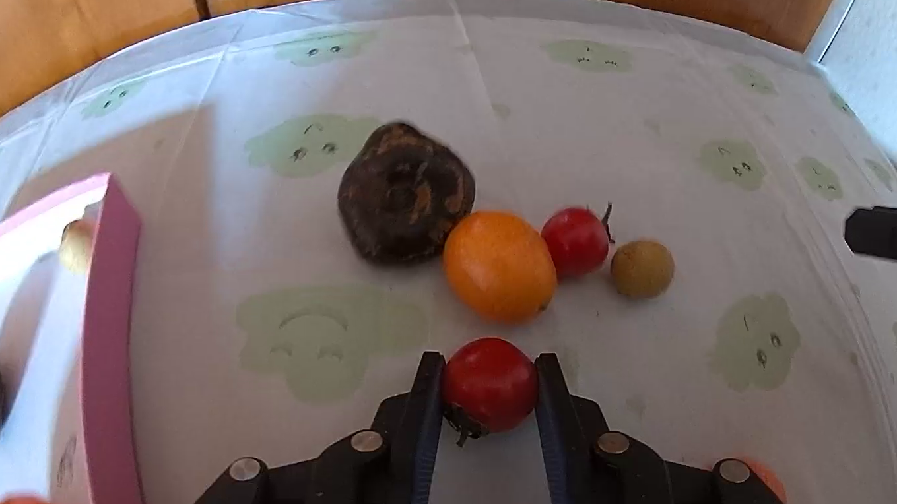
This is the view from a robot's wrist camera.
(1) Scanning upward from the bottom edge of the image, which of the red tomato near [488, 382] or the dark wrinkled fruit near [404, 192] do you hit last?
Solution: The dark wrinkled fruit
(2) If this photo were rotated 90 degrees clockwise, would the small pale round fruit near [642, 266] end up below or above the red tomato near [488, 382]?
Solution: Below
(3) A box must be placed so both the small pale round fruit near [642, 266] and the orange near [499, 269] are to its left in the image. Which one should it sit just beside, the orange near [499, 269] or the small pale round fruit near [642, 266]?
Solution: The small pale round fruit
